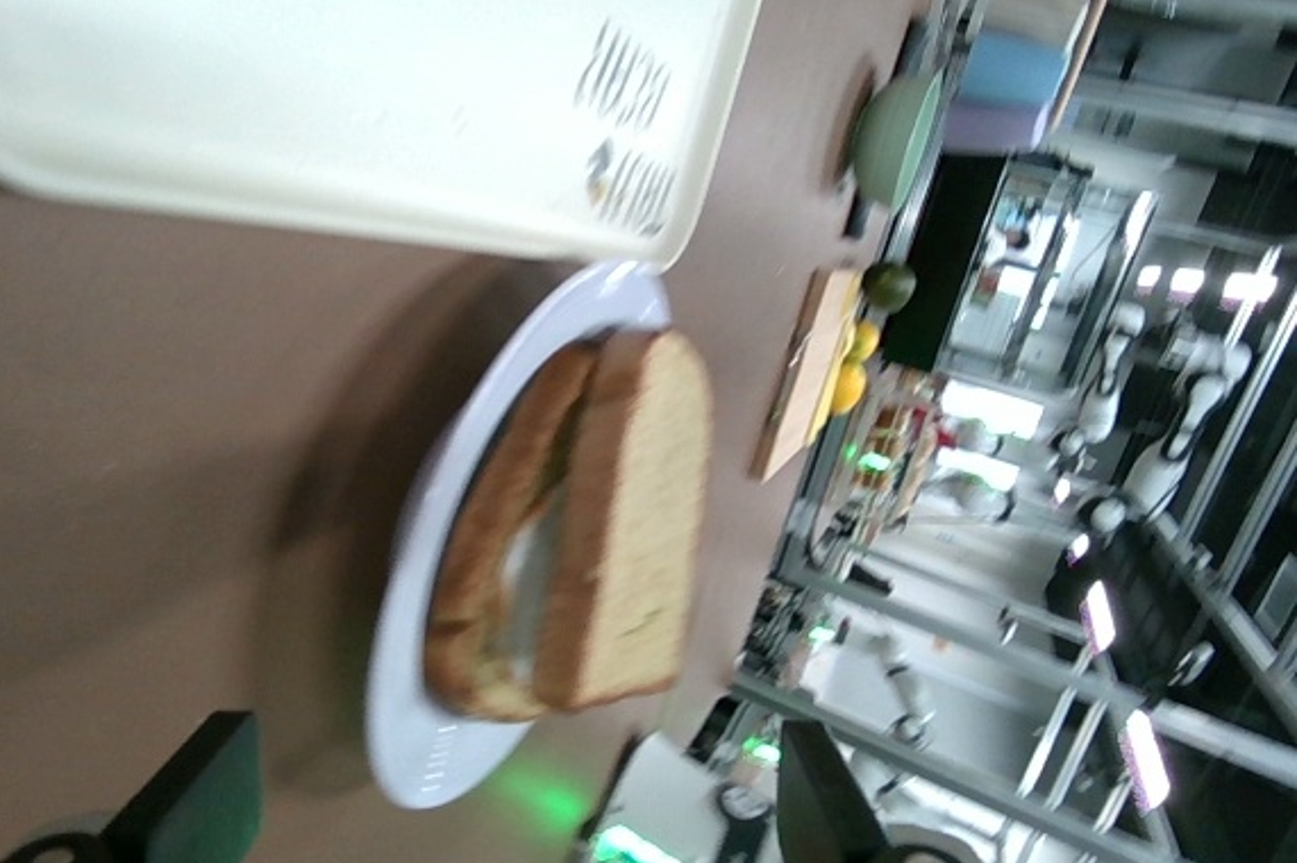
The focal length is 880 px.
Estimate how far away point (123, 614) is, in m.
0.202
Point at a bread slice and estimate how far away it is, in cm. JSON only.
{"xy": [612, 634], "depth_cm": 30.9}
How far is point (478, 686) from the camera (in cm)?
32.3
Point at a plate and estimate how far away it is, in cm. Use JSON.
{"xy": [430, 755], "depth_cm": 32.5}
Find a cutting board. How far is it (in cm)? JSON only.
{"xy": [800, 407], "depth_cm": 103.1}
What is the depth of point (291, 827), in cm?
30.5
